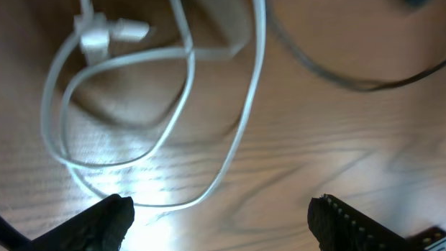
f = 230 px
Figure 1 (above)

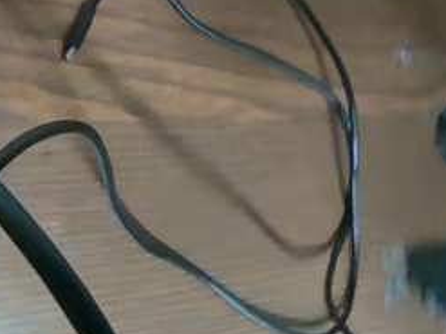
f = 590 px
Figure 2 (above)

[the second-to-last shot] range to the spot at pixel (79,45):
13 cm
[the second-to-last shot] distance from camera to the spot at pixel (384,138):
28 cm
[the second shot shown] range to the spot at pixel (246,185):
36 cm
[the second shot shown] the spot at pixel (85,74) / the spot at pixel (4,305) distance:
13 cm
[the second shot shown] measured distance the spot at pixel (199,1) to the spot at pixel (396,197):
20 cm
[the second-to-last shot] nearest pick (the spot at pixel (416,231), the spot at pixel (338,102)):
the spot at pixel (338,102)
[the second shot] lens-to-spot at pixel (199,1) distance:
35 cm
